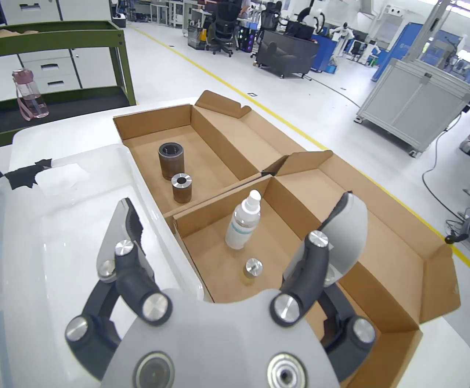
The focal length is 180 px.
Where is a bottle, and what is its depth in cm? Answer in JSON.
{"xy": [243, 226], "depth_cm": 25.1}
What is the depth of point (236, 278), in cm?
28.3
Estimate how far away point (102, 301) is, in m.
0.071
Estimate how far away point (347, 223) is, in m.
0.083
